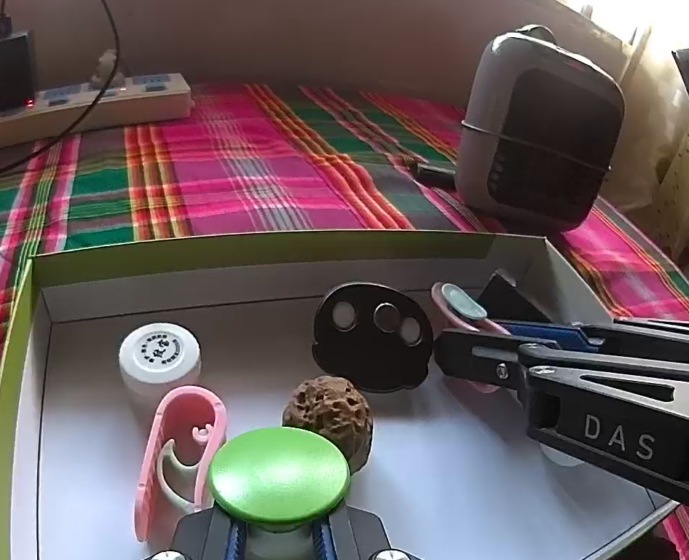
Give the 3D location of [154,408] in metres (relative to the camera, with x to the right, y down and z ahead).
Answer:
(-0.059, 0.039, 0.127)

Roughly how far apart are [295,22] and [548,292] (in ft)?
1.389

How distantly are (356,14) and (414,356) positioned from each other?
478 millimetres

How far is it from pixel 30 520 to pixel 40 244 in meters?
0.150

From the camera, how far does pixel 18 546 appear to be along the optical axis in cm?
7.6

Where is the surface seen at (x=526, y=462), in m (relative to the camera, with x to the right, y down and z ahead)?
(0.073, 0.067, 0.155)

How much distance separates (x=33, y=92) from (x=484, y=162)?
357 mm

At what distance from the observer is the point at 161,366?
0.423ft

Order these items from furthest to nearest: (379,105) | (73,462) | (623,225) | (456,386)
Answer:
(379,105), (623,225), (456,386), (73,462)

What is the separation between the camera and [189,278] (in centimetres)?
16.6

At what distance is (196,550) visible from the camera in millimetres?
72

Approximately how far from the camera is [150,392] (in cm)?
12.5

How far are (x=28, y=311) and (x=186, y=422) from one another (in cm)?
6.9

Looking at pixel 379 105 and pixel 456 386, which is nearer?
pixel 456 386

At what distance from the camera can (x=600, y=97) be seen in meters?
0.256

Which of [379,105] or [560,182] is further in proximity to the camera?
[379,105]

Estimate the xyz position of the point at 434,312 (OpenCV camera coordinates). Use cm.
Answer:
(4.2, 1.4, 20.8)

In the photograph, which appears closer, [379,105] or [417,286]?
[417,286]

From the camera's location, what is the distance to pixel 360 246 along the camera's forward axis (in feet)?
0.614

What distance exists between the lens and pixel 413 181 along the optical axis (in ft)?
1.068

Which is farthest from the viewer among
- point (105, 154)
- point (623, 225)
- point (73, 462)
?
point (623, 225)

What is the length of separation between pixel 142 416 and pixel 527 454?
14.5 cm

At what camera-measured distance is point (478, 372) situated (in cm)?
15.6
